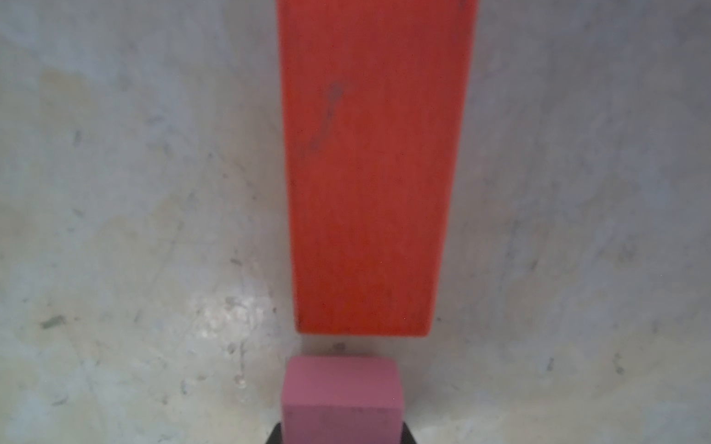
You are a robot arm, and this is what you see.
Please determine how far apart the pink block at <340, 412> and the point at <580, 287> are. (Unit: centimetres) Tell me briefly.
Somewhere around 6.6 cm.
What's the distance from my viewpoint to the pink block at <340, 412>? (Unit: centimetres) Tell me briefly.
I'd say 6.6 cm.
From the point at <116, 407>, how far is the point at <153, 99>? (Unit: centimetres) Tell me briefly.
approx 8.6 cm
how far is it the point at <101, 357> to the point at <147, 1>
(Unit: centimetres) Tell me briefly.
approx 8.4 cm
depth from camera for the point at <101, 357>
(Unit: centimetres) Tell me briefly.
Around 8.1 cm.
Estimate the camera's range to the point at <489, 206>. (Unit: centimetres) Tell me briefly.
7.1 cm.
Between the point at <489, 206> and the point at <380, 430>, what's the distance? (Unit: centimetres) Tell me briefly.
Approximately 5.4 cm.
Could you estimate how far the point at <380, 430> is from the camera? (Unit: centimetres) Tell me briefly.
About 6.8 cm from the camera.
